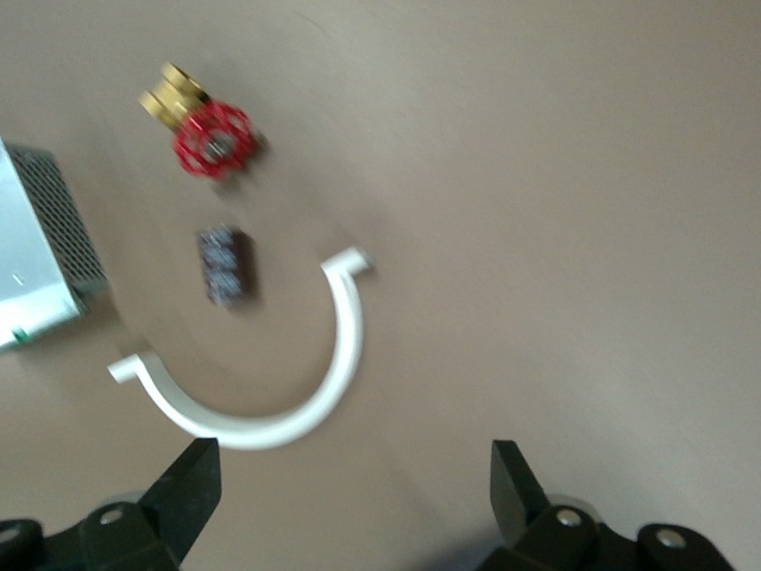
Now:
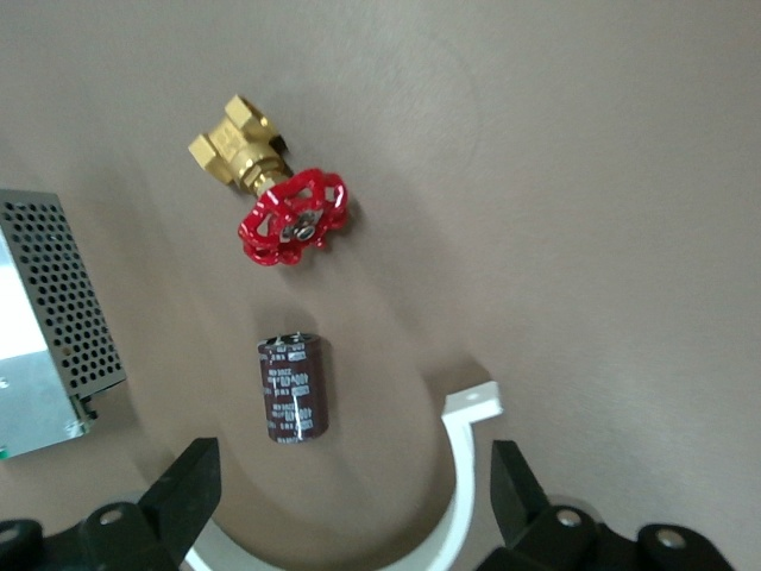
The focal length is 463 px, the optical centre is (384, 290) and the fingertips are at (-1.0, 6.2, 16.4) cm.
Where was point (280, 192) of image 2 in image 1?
[197, 118]
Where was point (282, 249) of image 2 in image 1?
[207, 163]
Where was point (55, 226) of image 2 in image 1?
[51, 172]
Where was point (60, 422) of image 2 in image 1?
[63, 307]
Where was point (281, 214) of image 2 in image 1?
[200, 135]
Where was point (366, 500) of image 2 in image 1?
[284, 355]
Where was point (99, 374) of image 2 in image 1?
[89, 277]
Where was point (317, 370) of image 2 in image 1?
[242, 254]
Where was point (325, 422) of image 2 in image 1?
[250, 292]
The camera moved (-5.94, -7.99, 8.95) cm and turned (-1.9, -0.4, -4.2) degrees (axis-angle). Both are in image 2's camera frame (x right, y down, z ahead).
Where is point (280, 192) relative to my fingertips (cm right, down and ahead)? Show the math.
Same point in image 1: (197, 118)
Lens distortion: small
Without the rotation = (197, 118) rotated by (1.9, 0.4, 4.2) degrees = (212, 87)
Parallax in y = 87 - 192 = -105 px
Pixels from centre = 87 - 290 = -203 px
Depth = (focal length × move down - pixels from centre × move ahead) / parallax = (463 × (-7.99) - (-203) × 8.95) / (-105) = (-3699.37 - (-1816.85)) / (-105) = -1882.52 / (-105) = 17.9 cm
Right of the camera = (x - centre x) × depth / focal length = (280 - 384) × 17.9 / 463 = -4.0 cm
Down from the camera = (y - centre y) × depth / focal length = (192 - 290) × 17.9 / 463 = -3.8 cm
From the fingertips = (right, down, depth) - fingertips = (-4.0, -3.8, 17.9) - (-1.0, 6.2, 16.4) = (-3.0, -10.0, 1.5) cm
Would the fingertips close on that exact spot? no
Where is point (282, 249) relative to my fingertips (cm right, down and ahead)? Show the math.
Same point in image 1: (207, 163)
Lens distortion: small
Without the rotation = (207, 163) rotated by (1.9, 0.4, 4.2) degrees = (219, 134)
Parallax in y = 134 - 249 = -115 px
Pixels from centre = 134 - 290 = -156 px
Depth = (focal length × move down - pixels from centre × move ahead) / parallax = (463 × (-7.99) - (-156) × 8.95) / (-115) = (-3699.37 - (-1396.2)) / (-115) = -2303.17 / (-115) = 20.0 cm
Right of the camera = (x - centre x) × depth / focal length = (282 - 384) × 20.0 / 463 = -4.4 cm
Down from the camera = (y - centre y) × depth / focal length = (249 - 290) × 20.0 / 463 = -1.8 cm
From the fingertips = (right, down, depth) - fingertips = (-4.4, -1.8, 20.0) - (-1.0, 6.2, 16.4) = (-3.4, -8.0, 3.6) cm
Would the fingertips close on that exact spot? no
